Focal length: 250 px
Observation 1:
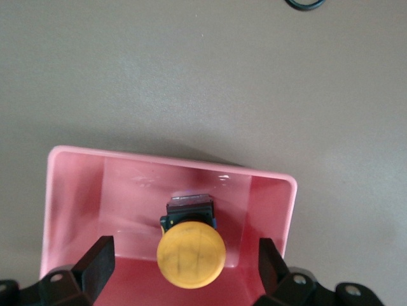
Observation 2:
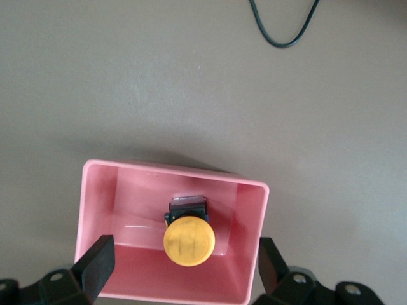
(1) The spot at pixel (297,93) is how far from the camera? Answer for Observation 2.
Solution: 261 mm
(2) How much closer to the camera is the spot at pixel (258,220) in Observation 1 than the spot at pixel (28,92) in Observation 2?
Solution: 44 mm
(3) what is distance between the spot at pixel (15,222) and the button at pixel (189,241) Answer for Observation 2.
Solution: 194 mm
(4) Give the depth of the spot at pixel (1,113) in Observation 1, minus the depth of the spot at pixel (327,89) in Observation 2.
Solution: -66 mm
